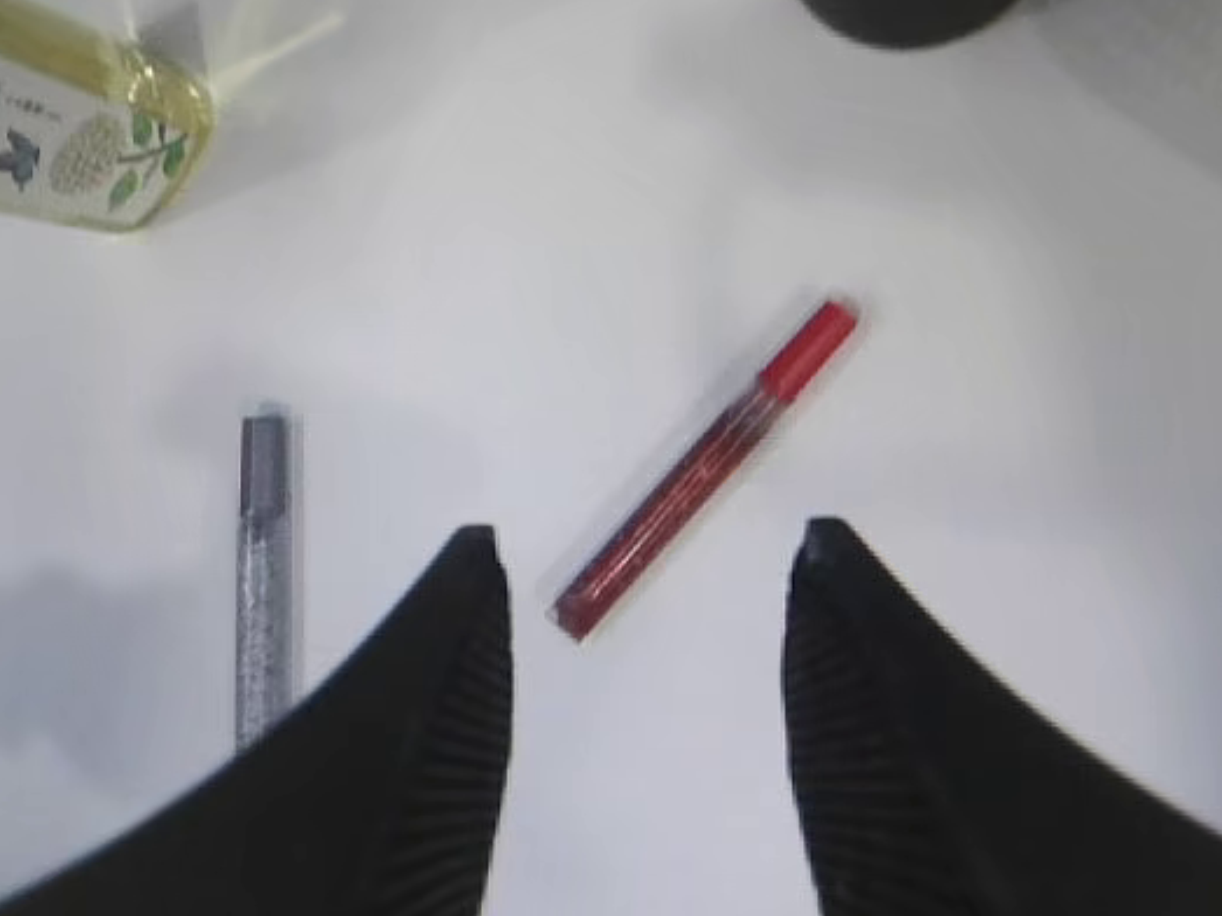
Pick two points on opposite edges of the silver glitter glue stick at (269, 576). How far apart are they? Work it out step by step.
Actual size ≈ 1.9 cm
Edges: (237, 576), (300, 576)
Size in pixels = 300 − 237 = 63 px
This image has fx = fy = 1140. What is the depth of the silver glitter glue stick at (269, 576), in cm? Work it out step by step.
Depth = focal length × actual size / size in pixels = 1140 × 1.9 / 63 = 34.4 cm
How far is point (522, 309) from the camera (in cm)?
36.3
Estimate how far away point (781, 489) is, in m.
0.34
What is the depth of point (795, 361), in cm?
33.0
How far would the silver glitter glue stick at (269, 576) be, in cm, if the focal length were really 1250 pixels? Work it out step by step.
Depth = focal length × actual size / size in pixels = 1250 × 1.9 / 63 = 37.7 cm
